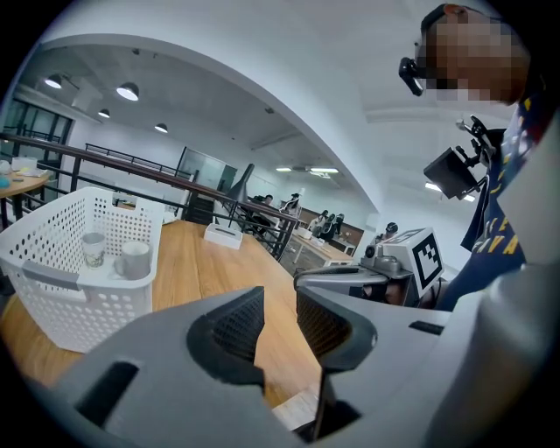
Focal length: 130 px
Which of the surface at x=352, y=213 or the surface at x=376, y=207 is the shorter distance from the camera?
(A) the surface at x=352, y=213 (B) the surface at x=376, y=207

B

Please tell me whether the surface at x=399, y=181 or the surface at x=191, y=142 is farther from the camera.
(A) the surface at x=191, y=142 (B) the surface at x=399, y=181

A

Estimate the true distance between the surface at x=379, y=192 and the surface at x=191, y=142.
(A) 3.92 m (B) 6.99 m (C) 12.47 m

B

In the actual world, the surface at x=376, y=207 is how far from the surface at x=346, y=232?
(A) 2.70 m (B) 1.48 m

B

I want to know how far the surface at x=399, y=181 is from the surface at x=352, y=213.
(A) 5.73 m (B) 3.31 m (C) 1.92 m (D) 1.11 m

C

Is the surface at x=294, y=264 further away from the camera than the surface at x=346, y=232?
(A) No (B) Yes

A

